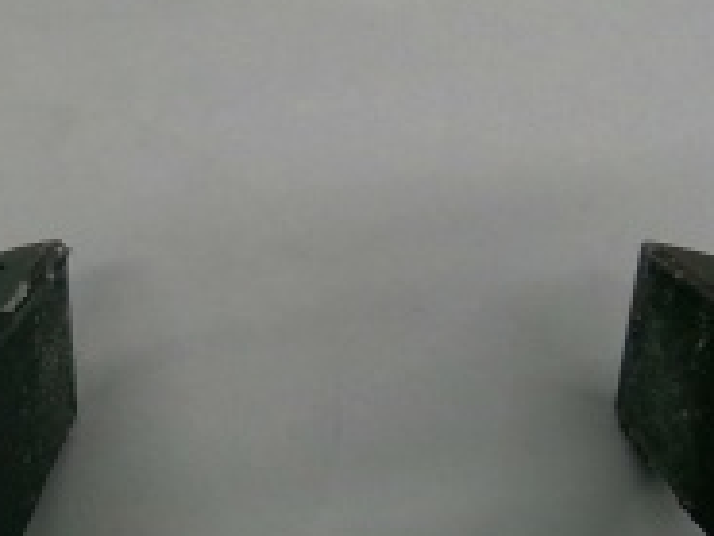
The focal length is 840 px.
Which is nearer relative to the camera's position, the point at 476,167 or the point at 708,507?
the point at 708,507

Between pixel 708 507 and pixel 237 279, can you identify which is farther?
pixel 237 279

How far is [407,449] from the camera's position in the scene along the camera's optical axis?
11.4 cm

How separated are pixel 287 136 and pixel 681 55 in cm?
6.9

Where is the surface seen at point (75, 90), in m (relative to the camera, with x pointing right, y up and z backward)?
(-0.048, 0.030, -0.137)

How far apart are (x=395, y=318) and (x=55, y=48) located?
76 millimetres

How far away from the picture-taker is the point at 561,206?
0.133 metres

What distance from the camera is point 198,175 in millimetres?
131

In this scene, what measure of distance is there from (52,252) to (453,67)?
0.262ft

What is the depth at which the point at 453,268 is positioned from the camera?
0.126m

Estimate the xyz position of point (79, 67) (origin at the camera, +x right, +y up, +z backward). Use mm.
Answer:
(-48, 34, -139)

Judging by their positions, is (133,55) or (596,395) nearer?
(596,395)

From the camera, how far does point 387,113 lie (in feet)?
0.454

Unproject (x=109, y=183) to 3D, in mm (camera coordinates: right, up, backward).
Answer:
(-39, 13, -129)

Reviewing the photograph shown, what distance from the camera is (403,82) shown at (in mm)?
142

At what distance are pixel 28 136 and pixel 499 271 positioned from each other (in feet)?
0.255

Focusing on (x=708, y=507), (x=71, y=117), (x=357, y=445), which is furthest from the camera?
(x=71, y=117)

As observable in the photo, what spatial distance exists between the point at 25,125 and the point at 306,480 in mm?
74

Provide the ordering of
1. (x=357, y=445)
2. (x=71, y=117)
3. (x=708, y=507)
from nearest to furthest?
(x=708, y=507) → (x=357, y=445) → (x=71, y=117)

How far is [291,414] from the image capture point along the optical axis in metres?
0.115

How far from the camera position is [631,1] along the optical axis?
0.501 ft

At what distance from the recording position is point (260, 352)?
0.118 metres
